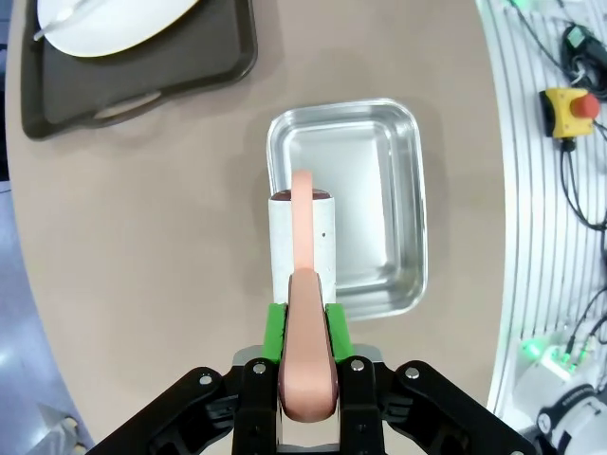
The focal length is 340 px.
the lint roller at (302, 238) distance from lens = 17 cm
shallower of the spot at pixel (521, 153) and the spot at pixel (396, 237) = the spot at pixel (396, 237)
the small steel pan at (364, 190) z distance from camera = 33 cm
